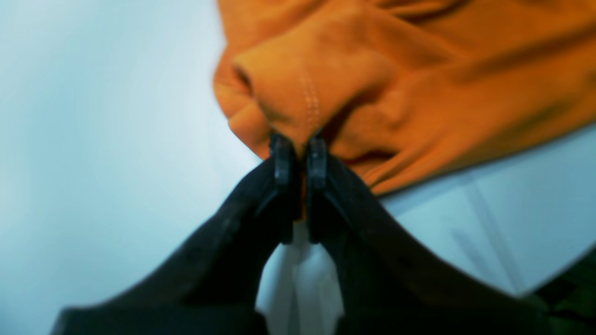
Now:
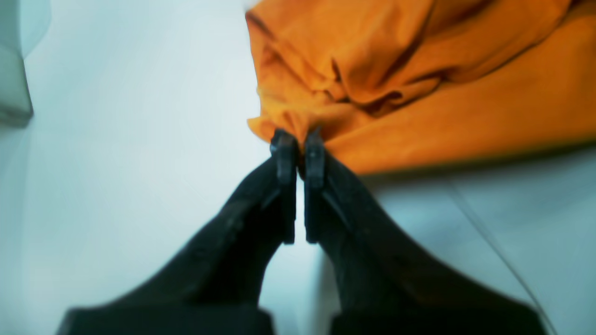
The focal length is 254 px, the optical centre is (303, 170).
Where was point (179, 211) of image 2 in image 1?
[81, 54]
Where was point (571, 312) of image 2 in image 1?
[521, 192]
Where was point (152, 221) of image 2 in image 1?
[45, 64]
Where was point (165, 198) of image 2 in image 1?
[63, 36]
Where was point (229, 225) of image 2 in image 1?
on the gripper
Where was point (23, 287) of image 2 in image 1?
out of view
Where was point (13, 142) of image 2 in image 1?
out of view
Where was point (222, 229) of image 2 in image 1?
on the gripper
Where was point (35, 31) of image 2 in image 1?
out of view
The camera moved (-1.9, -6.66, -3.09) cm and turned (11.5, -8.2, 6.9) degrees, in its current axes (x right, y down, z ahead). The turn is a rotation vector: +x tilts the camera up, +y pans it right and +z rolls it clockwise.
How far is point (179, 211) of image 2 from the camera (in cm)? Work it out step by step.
Same point in image 1: (81, 54)
Lens distortion: small
With the camera's turn undone = (81, 54) rotated by (-11.5, 8.2, -6.9) degrees = (140, 140)
Shift in y = 140 - 211 = -71 px
Pixels from centre = 140 - 170 = -30 px
Depth = (focal length * move down - pixels from centre * move ahead) / shift = (254 * (-6.66) - (-30) * (-3.09)) / (-71) = (-1691.64 - 92.7) / (-71) = -1784.34 / (-71) = 25.1 cm
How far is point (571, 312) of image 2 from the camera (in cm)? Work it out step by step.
Same point in image 1: (521, 192)
Lens distortion: too large to triangulate
Depth ≈ 15.5 cm
